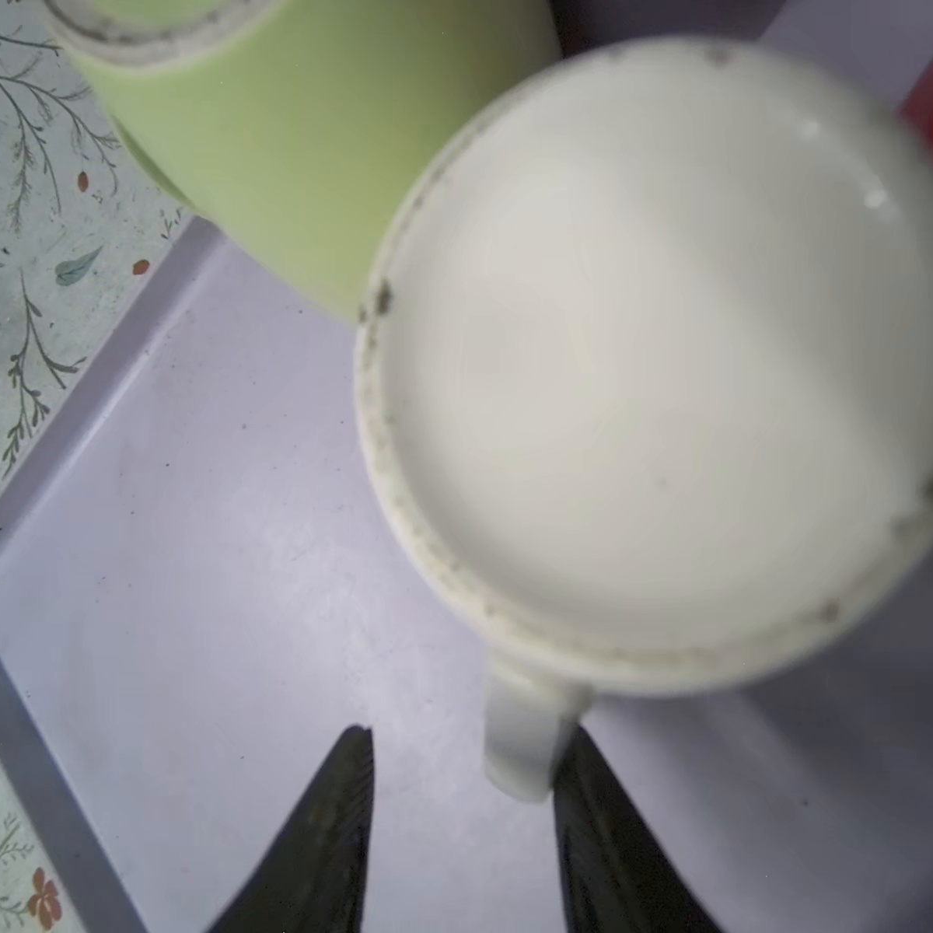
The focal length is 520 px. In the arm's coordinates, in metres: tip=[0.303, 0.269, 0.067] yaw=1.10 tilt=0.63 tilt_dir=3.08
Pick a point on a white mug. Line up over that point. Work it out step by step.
White mug: pixel (681, 335)
Where the gripper would land: (515, 668)
Error right in the picture ≈ 0.035 m
Error up in the picture ≈ 0.055 m
Picture right, in the arm's axes = (cos(yaw), sin(yaw)) = (cos(1.10), sin(1.10)) = (0.454, 0.891)
Picture up, in the arm's axes = (-sin(yaw), cos(yaw)) = (-0.891, 0.454)
Move = error right * picture right + error up * picture up = 0.035 * (0.454, 0.891) + 0.055 * (-0.891, 0.454) = (-0.033, 0.056) m
New position = tip + move = (0.303, 0.269) + (-0.033, 0.056) = (0.270, 0.325) m
Length of the move = sqrt((-0.033)^2 + 0.056^2) = 0.065 m
Lined up before moving (within 0.02 m)? 0.065 >= 0.02, so no
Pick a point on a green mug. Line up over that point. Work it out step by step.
Green mug: pixel (282, 108)
Where the gripper would land: (515, 668)
Error right in the picture ≈ -0.011 m
Error up in the picture ≈ 0.091 m
Picture right, in the arm's axes = (cos(yaw), sin(yaw)) = (cos(1.10), sin(1.10)) = (0.454, 0.891)
Picture up, in the arm's axes = (-sin(yaw), cos(yaw)) = (-0.891, 0.454)
Move = error right * picture right + error up * picture up = -0.011 * (0.454, 0.891) + 0.091 * (-0.891, 0.454) = (-0.086, 0.032) m
New position = tip + move = (0.303, 0.269) + (-0.086, 0.032) = (0.217, 0.301) m
Length of the move = sqrt((-0.086)^2 + 0.032^2) = 0.092 m
Lined up before moving (within 0.02 m)? 0.092 >= 0.02, so no
